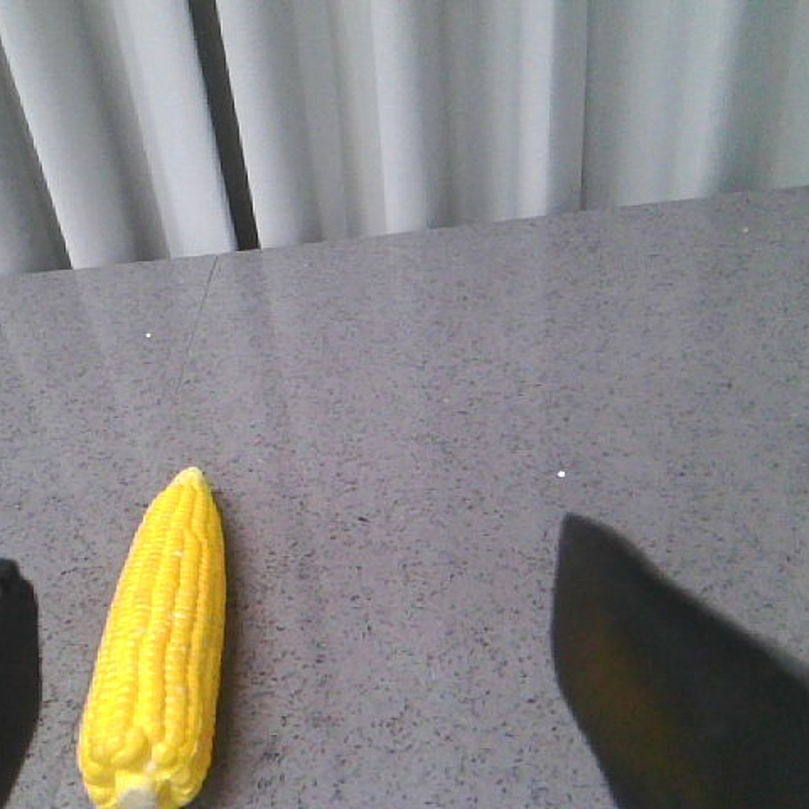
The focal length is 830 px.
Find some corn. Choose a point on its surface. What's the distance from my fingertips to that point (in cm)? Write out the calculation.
Where the fingertips would meet: pixel (306, 612), depth ≈ 11.7 cm
Corn: pixel (160, 649), depth ≈ 31.5 cm
Ahead = object depth - fingertip depth = 31.5 - 11.7 = 19.8 cm
Right of the fingertips ≈ -5.0 cm
Down from the fingertips ≈ 6.8 cm
Total distance = √(ahead² + right² + down²) = √(19.8² + (-5.0)² + 6.8²) = 21.5 cm
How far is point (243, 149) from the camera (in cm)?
72.8
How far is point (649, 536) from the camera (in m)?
0.394
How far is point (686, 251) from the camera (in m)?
0.621
